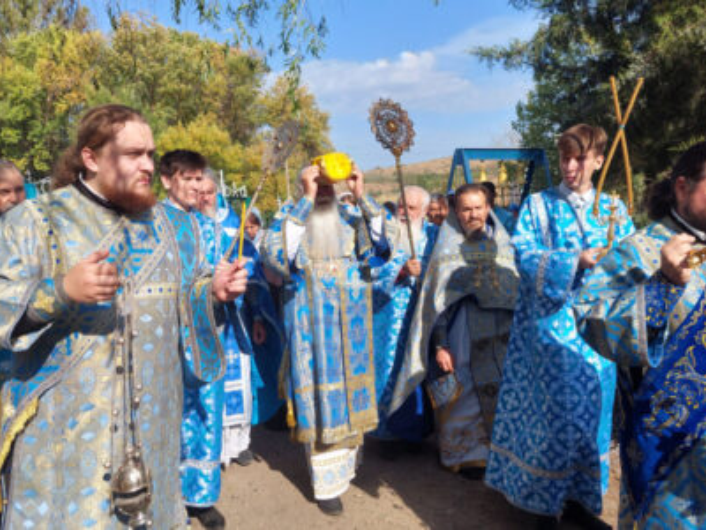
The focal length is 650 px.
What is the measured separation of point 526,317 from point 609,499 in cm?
146

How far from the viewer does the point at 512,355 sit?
3763 millimetres

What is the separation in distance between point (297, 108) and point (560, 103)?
18.2ft

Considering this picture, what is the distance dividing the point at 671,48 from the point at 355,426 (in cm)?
438

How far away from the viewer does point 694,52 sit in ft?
18.8

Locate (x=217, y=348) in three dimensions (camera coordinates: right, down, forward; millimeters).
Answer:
(-501, 310, 2399)

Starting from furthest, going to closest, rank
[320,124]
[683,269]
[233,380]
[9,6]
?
[320,124]
[233,380]
[9,6]
[683,269]

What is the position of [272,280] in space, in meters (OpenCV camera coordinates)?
(-0.54, 0.10, 4.32)

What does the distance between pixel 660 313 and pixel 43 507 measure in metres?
1.97

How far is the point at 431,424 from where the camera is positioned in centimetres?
565

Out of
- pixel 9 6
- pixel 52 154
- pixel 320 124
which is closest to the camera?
pixel 9 6

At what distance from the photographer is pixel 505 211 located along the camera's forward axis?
605cm

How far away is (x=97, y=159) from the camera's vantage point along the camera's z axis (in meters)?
2.08

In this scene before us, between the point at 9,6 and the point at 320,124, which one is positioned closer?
the point at 9,6

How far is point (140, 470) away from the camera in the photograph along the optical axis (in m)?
1.95

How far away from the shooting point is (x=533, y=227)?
3.56 m

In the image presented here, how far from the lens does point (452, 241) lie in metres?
4.34

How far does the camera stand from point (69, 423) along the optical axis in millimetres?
1934

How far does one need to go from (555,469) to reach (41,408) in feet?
8.45

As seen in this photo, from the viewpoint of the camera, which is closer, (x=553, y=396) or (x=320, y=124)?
(x=553, y=396)

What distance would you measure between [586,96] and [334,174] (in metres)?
4.59

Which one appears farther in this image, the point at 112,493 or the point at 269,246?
the point at 269,246

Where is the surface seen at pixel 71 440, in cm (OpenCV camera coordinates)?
(-84, 53, 193)
